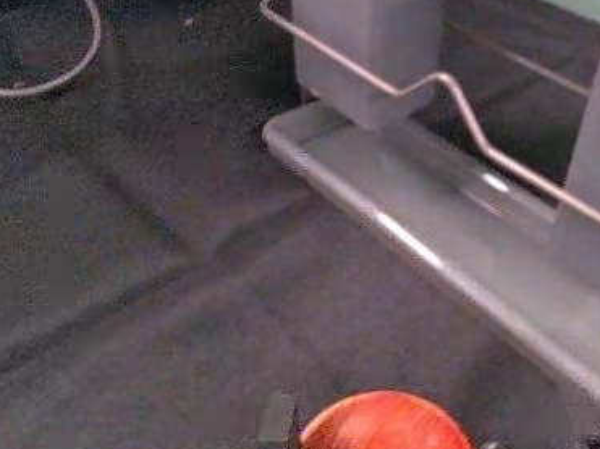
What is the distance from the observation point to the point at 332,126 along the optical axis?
0.338 meters

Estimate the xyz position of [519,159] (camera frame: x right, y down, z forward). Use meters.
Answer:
(0.120, -0.036, 0.335)

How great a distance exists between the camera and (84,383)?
25.3 cm

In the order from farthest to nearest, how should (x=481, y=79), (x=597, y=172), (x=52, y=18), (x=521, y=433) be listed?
(x=52, y=18) > (x=481, y=79) > (x=521, y=433) > (x=597, y=172)

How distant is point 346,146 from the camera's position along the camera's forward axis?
1.077 ft

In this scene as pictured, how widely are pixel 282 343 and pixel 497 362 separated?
0.277 feet

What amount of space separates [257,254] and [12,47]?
0.246 metres

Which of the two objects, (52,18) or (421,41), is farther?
(52,18)

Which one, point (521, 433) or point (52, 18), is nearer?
point (521, 433)

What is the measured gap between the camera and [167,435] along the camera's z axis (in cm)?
23.7

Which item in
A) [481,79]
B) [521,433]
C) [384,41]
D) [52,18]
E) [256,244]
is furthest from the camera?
[52,18]

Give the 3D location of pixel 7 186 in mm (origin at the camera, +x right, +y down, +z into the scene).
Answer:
(-142, -19, 331)

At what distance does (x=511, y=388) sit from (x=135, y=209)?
0.189 meters

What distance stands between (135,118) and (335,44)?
14.4 centimetres

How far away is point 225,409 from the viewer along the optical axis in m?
0.241

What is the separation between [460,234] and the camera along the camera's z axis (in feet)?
0.934

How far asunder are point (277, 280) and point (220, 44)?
204 millimetres

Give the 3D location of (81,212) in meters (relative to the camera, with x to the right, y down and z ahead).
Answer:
(-0.101, -0.006, 0.315)

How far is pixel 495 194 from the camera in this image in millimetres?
296

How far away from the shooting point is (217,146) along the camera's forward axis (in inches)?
13.52

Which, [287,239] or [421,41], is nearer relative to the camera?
[421,41]

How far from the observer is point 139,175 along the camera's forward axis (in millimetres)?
331

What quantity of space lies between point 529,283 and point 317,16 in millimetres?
145
